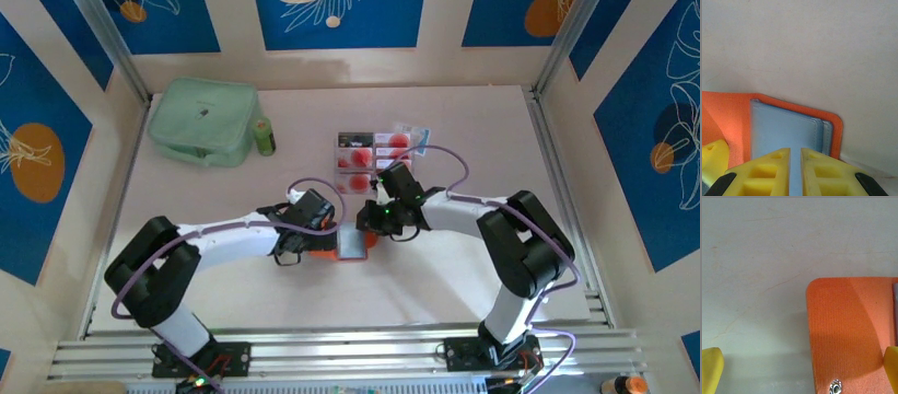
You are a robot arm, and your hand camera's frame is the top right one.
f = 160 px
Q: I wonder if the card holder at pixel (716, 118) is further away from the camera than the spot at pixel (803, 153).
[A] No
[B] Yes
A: B
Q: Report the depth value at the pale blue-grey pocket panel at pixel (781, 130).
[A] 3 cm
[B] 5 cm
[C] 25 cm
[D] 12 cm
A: D
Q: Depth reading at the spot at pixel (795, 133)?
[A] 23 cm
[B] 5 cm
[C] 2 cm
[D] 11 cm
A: D
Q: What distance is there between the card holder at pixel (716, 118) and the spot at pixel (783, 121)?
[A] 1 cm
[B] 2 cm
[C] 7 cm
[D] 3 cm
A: C
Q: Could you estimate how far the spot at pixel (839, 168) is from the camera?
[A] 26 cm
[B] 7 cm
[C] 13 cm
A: B
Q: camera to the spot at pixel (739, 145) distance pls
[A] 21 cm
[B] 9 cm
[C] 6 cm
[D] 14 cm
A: D
